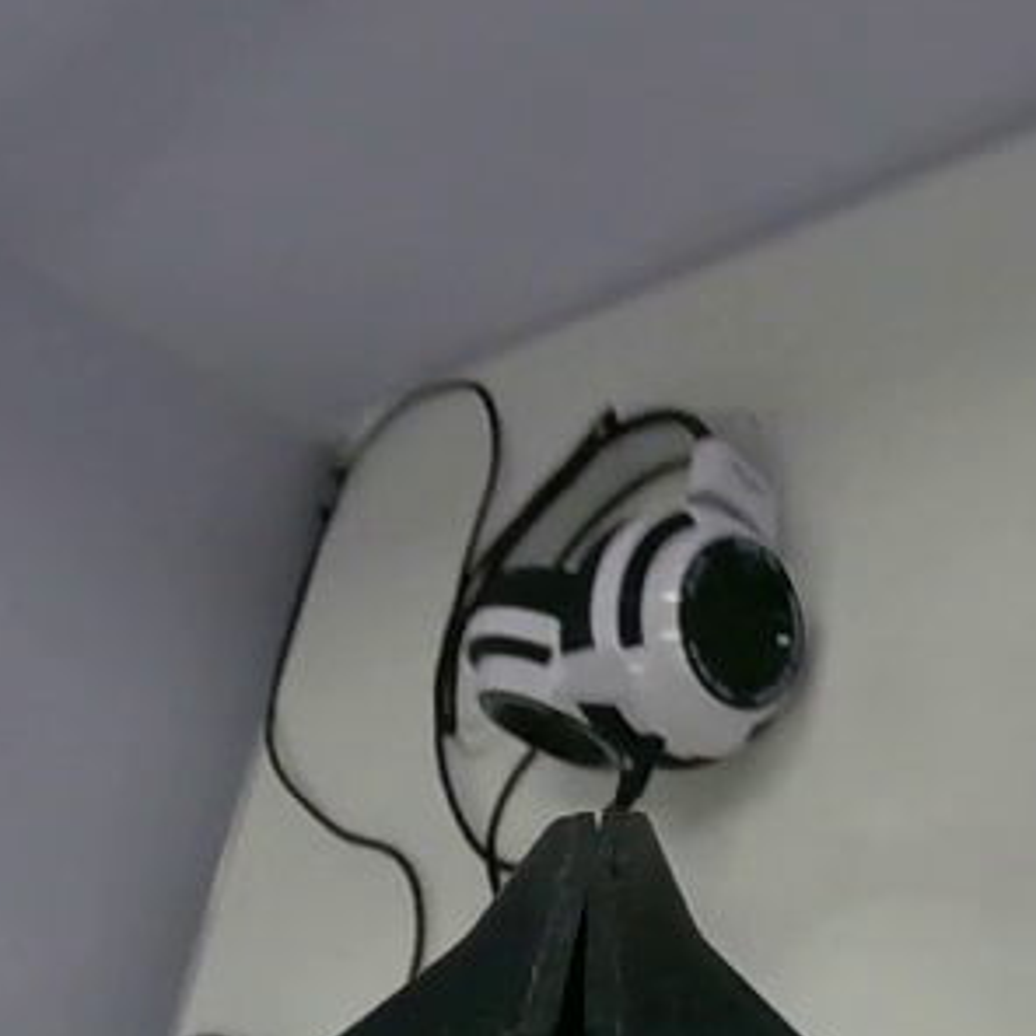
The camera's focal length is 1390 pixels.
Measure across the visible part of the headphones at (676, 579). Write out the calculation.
True span ~ 14.4 cm
Edges: (532, 744), (764, 481)
Apparent span = sqrt((764 - 532)**2 + (744 - 481)**2) = 351 px
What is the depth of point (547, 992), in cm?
9.5
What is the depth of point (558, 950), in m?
0.103
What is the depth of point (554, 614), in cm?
52.8
